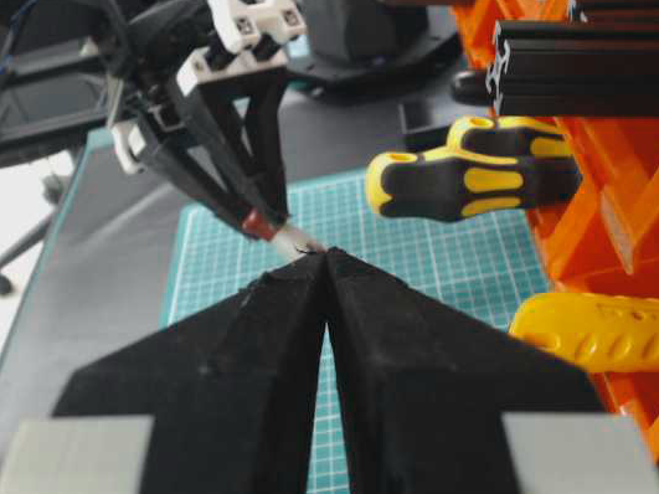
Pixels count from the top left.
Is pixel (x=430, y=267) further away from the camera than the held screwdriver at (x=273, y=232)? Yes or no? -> Yes
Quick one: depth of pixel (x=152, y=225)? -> 62.9 cm
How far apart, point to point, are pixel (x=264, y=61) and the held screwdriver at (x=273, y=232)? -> 7.9 cm
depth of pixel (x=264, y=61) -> 37.0 cm
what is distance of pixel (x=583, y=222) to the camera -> 30.7 cm
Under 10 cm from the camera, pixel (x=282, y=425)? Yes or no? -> Yes
